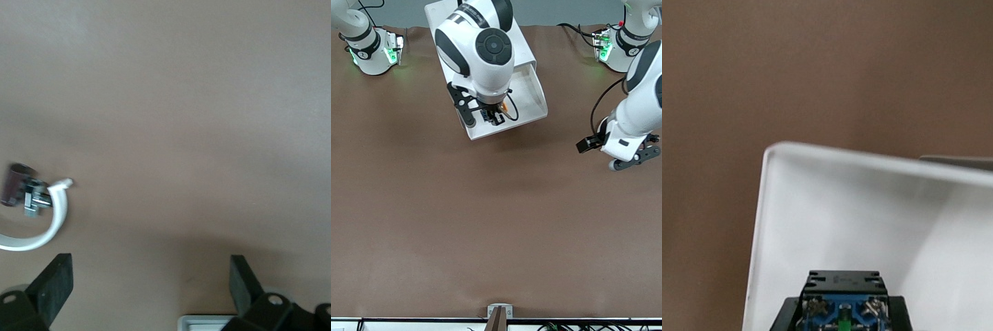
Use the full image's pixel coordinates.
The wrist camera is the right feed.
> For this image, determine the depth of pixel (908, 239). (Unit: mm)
200
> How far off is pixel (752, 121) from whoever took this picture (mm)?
394
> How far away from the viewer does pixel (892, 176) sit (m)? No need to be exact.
0.19
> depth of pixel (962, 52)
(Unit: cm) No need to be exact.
41
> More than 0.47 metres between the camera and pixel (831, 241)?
No.
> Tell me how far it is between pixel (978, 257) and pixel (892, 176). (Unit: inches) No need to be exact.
3
